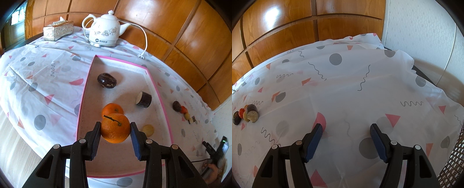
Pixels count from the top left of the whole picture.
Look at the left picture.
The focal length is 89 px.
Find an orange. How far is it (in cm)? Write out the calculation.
Location: (115, 128)
Endpoints: (100, 128), (130, 128)
Span in the image = 130 - 100 = 30 px
Physical span ~ 3.5 cm
Distance = focal length * physical span / span in the image = 89 * 3.5 / 30 = 10.4 cm
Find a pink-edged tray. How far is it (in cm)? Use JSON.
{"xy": [130, 82], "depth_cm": 25.8}
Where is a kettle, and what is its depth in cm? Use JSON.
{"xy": [103, 34], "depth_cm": 30.7}
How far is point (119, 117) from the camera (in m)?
0.105
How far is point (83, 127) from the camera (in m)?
0.146
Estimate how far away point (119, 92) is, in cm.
22.1
